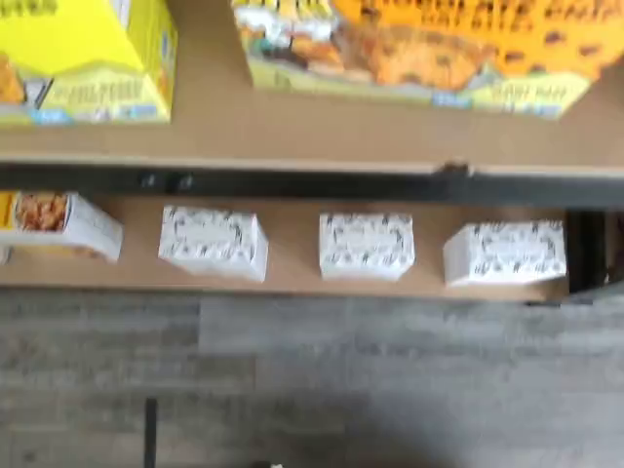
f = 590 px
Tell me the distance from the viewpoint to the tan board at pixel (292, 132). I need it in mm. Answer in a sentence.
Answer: The depth of the tan board at pixel (292, 132) is 297 millimeters.
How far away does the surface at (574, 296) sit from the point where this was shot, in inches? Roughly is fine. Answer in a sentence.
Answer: The surface at (574, 296) sits 34 inches from the camera.
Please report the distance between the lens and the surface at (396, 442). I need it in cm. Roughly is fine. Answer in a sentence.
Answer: The depth of the surface at (396, 442) is 95 centimeters.
